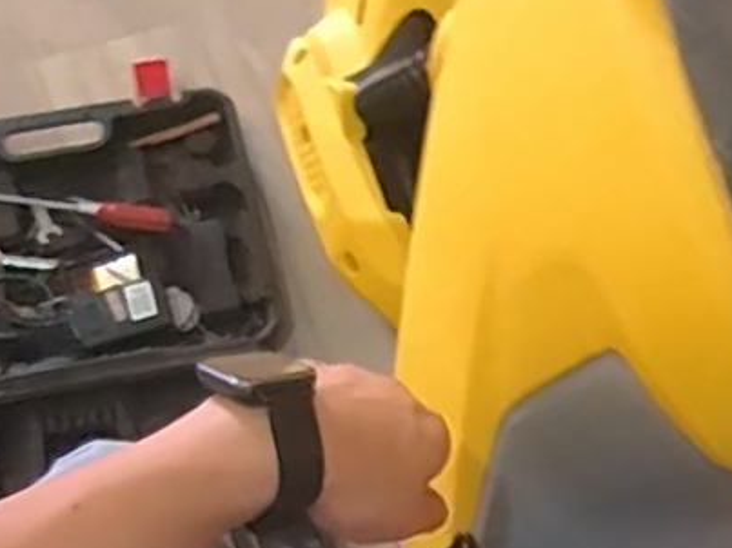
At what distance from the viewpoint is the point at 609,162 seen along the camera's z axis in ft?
1.72

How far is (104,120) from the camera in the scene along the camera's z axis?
1.15 meters

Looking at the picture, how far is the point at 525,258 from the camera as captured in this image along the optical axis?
592mm

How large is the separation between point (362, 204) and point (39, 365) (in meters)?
0.40

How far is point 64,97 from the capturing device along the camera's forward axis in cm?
125.4

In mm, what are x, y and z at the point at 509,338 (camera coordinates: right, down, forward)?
(81, 38, 610)

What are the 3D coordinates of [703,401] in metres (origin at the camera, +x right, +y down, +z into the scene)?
(0.157, 0.061, 0.506)

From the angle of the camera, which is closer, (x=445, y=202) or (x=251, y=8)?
(x=445, y=202)

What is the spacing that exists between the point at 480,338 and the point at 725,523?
7.37 inches

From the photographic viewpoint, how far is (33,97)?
1.24 metres

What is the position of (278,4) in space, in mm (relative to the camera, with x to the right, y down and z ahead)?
(-114, -344, 1341)

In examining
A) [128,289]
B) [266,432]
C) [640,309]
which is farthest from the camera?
[128,289]

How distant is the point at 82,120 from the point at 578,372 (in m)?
0.76

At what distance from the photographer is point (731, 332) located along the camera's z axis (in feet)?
1.57

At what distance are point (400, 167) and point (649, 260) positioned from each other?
1.127 ft

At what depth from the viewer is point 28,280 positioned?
106.3cm

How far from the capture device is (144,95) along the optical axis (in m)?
1.16

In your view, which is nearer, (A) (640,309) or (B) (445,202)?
(A) (640,309)

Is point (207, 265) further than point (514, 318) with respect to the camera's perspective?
Yes

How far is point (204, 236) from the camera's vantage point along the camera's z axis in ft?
3.67

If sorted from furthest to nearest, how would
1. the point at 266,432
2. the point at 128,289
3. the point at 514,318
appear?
1. the point at 128,289
2. the point at 514,318
3. the point at 266,432

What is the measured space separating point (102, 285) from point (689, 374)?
2.269ft

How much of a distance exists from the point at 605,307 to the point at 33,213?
749 mm
